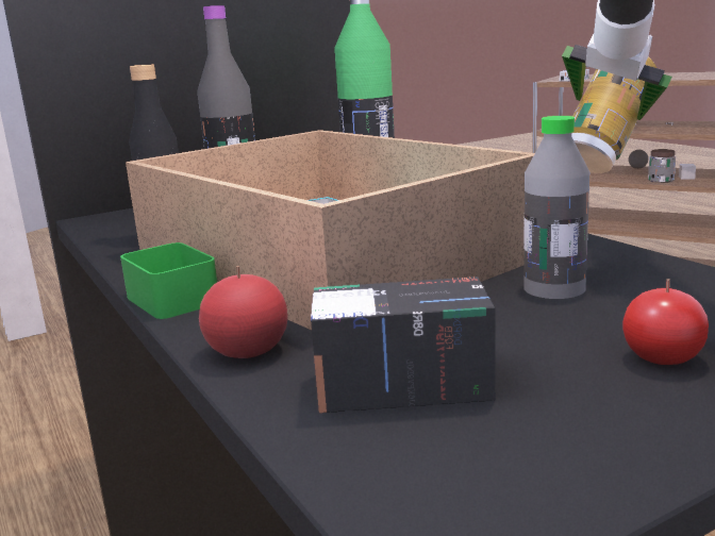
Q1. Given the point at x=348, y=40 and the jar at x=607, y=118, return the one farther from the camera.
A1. the point at x=348, y=40

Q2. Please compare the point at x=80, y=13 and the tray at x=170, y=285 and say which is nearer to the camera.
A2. the tray at x=170, y=285

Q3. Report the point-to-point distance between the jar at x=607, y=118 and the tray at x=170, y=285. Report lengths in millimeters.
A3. approx. 546 millimeters

